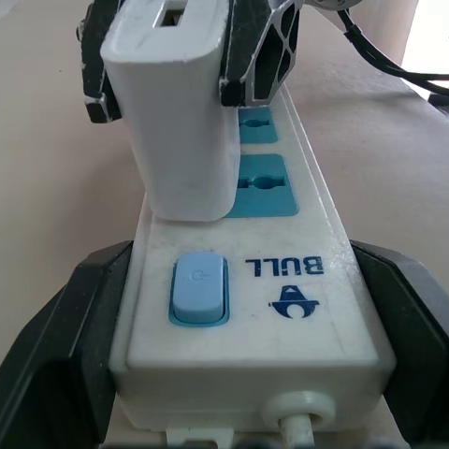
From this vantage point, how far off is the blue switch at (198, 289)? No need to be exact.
0.08 m
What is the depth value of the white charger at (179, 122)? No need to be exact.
0.07 m
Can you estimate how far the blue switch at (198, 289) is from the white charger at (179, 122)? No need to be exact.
0.04 m
